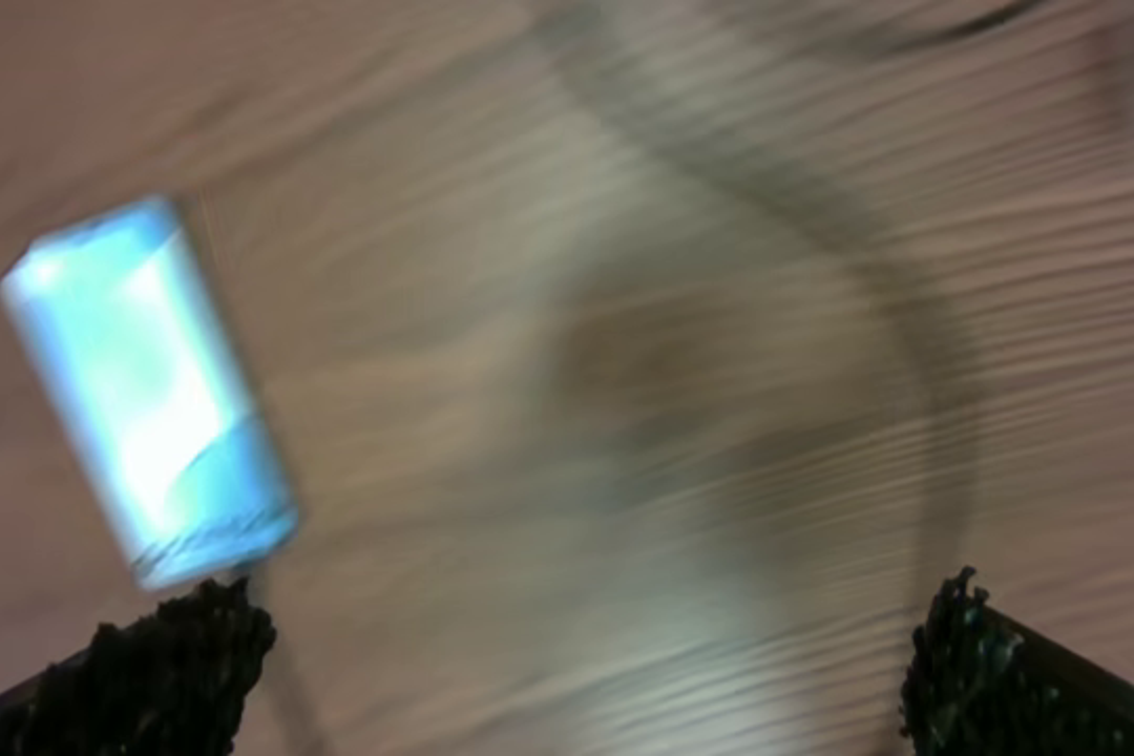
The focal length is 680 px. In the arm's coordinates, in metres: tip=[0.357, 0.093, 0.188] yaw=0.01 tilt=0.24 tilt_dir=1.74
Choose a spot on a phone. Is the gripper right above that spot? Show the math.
Phone: at (103, 295)
Spot straight below the gripper: (616, 366)
Offset right in the picture ≈ -0.224 m
Offset up in the picture ≈ 0.029 m
Picture right, in the arm's axes = (cos(yaw), sin(yaw)) = (cos(0.01), sin(0.01)) = (1.000, 0.010)
Picture up, in the arm's axes = (-sin(yaw), cos(yaw)) = (-0.010, 1.000)
Move = offset right × picture right + offset up × picture up = -0.224 × (1.000, 0.010) + 0.029 × (-0.010, 1.000) = (-0.224, 0.027) m
Goal = tip + move = (0.357, 0.093) + (-0.224, 0.027) = (0.133, 0.120) m
Distance to move = √((-0.224)² + 0.027²) = 0.226 m
Lined up (within 0.02 m)? 0.226 ≥ 0.02, so no
